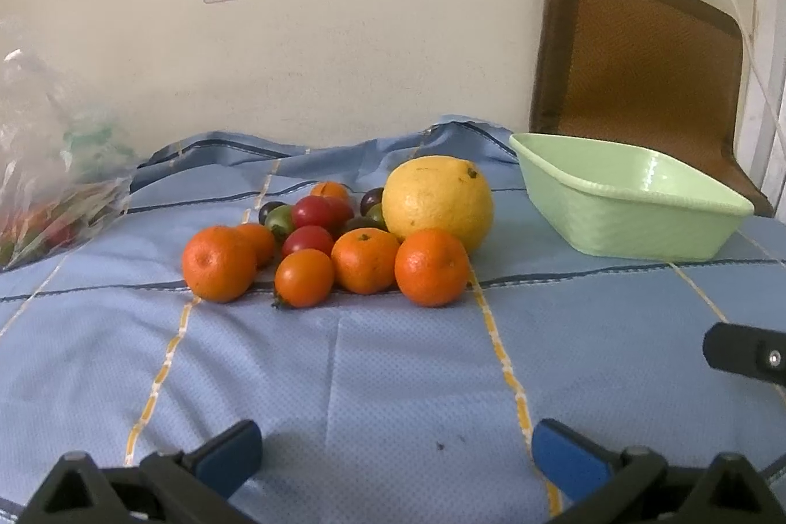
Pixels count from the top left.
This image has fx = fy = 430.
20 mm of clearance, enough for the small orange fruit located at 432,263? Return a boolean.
false
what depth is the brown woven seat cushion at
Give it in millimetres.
389 mm
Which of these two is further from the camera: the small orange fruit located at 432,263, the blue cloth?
the small orange fruit
